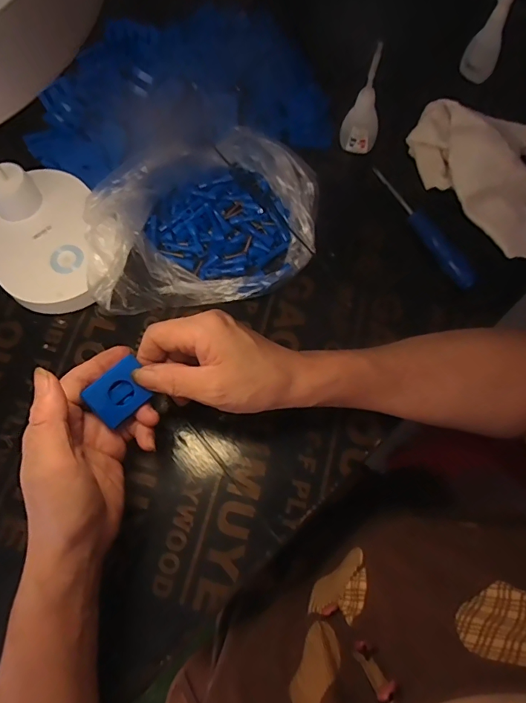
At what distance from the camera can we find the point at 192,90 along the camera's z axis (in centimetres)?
48.2

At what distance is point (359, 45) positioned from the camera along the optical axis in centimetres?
71.2

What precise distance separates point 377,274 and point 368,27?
50.2cm

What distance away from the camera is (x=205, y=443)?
36.2cm

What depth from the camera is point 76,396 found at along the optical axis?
0.292m

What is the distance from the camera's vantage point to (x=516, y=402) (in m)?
0.318

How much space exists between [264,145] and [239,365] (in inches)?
9.09

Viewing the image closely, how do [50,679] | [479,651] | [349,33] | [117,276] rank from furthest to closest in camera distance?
[349,33] → [117,276] → [50,679] → [479,651]

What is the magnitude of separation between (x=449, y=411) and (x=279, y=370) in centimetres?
13.4

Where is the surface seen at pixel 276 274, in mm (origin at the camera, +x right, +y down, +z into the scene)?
(12, -68, 401)

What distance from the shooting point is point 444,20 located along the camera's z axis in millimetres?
588

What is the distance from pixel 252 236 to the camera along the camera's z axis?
1.400ft

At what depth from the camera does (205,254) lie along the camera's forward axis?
414 millimetres

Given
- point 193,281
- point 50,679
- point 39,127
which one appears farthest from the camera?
point 39,127

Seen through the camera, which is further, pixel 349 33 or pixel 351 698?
pixel 349 33

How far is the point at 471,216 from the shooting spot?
43.1cm

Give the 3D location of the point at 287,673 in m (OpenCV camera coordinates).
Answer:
(0.013, 0.181, 0.245)

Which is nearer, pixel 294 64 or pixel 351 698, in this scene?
pixel 351 698

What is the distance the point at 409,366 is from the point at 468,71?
380 mm

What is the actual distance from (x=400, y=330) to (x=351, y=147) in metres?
0.206

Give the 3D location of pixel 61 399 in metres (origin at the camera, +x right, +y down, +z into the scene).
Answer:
(-0.118, 0.028, 0.255)

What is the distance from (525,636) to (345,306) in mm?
271

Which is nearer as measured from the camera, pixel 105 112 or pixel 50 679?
pixel 50 679
